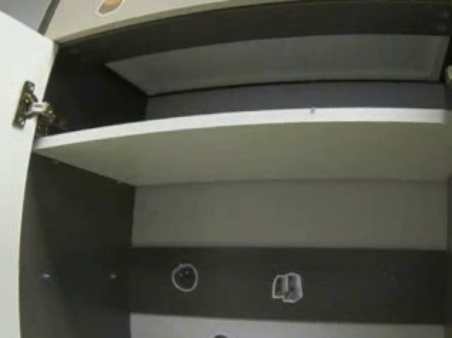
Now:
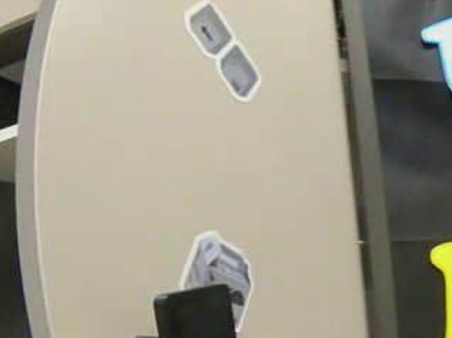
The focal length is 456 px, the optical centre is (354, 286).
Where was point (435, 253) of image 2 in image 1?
out of view
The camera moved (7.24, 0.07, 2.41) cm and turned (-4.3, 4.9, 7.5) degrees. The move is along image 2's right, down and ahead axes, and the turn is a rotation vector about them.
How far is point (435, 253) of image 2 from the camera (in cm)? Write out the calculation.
Same point in image 1: out of view, so can't triangulate
Estimated depth ≈ 99.0 cm
